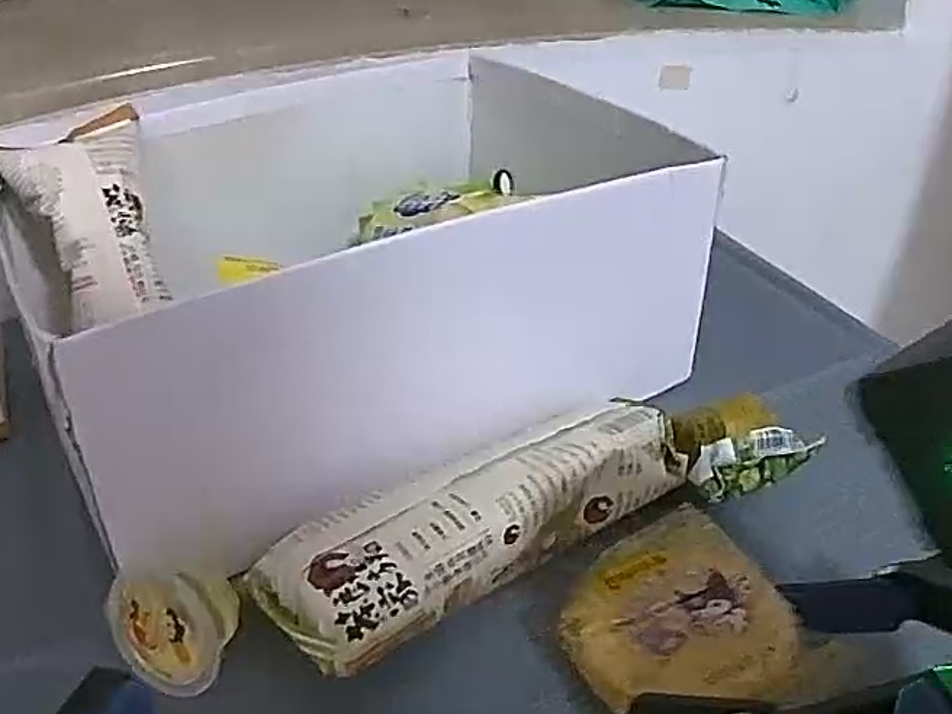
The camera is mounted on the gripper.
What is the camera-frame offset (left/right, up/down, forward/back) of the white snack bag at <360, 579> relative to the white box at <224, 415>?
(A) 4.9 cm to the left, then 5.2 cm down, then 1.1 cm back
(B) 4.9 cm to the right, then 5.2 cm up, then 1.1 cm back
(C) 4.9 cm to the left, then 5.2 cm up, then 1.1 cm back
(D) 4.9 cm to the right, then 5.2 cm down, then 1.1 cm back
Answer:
(D)
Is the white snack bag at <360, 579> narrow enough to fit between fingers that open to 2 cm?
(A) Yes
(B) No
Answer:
(B)
